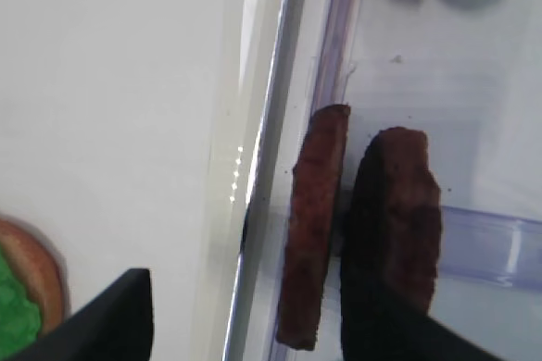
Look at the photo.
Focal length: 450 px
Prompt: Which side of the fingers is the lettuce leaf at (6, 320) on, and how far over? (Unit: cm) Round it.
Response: 12 centimetres to the left

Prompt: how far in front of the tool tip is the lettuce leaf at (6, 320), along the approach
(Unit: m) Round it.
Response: 0.08 metres

